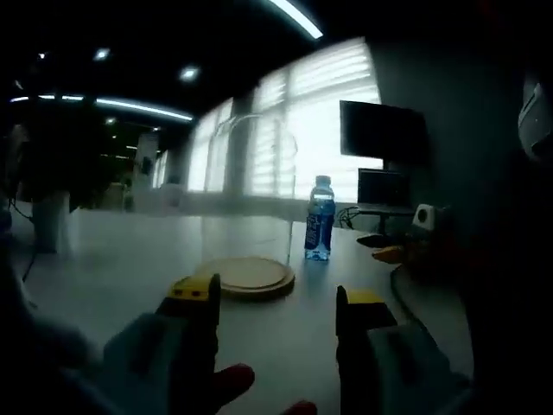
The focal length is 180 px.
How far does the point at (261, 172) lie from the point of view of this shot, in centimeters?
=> It's 27.2 cm away.
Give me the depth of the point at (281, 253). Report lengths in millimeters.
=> Its depth is about 305 mm.
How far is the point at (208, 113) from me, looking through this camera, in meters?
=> It's roughly 3.527 m from the lens.
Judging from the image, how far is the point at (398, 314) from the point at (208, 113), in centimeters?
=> roughly 432.2 cm
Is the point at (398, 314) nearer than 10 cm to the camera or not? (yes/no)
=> No
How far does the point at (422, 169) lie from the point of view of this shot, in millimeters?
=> It's roughly 983 mm from the lens.
